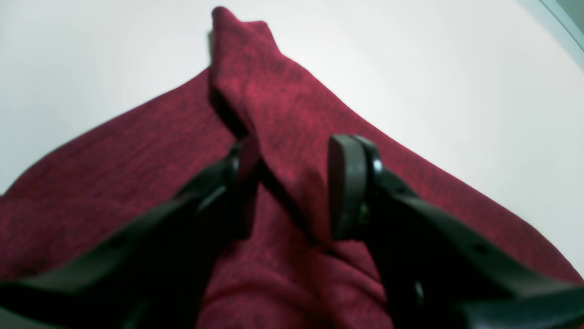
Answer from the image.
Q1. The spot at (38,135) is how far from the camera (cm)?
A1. 11.1 cm.

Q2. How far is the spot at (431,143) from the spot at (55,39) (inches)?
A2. 9.2 in.

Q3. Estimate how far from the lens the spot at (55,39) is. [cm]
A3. 12.5 cm.

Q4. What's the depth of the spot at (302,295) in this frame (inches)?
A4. 4.6 in.

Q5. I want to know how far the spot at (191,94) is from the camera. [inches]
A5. 5.3 in.

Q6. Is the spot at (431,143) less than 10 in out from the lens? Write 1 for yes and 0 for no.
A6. 1

